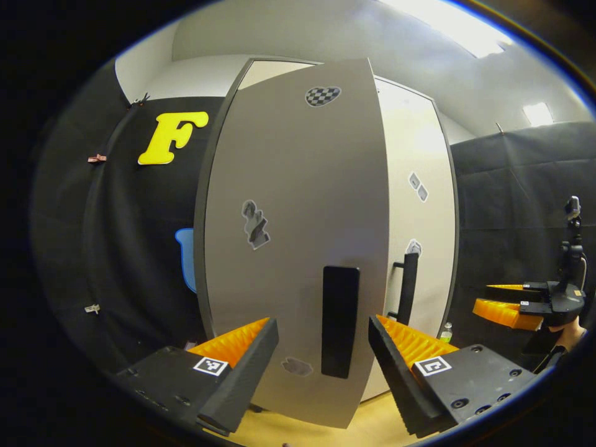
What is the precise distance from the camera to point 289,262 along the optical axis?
212mm

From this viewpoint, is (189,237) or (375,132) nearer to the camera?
(375,132)

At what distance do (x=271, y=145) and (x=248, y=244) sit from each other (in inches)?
5.72

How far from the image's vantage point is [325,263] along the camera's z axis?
0.632 feet

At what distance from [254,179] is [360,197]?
0.137m

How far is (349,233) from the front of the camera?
0.183 metres

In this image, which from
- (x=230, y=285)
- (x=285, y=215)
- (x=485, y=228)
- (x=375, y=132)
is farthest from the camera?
(x=485, y=228)

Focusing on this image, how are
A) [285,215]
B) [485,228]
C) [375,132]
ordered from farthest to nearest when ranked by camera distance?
[485,228] → [285,215] → [375,132]

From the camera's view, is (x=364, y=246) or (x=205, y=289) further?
(x=205, y=289)

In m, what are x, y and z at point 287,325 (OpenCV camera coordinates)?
(-0.017, 0.138, 0.210)

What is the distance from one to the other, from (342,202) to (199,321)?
864 mm

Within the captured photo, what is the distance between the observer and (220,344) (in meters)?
0.097

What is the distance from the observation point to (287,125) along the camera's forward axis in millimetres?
227

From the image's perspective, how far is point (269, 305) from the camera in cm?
22.3

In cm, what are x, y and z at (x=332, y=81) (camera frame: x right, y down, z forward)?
(3.7, -21.7, 19.9)

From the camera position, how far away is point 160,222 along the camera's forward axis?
2.212 ft

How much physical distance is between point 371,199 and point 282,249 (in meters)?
0.112

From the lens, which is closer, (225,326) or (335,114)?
(335,114)

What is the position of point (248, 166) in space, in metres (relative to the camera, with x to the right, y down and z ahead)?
(-0.069, -0.086, 0.252)

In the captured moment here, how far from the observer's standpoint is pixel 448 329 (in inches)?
20.20

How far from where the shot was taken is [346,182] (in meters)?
0.186

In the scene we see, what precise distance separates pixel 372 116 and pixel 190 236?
30.40 inches

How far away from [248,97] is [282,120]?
129mm
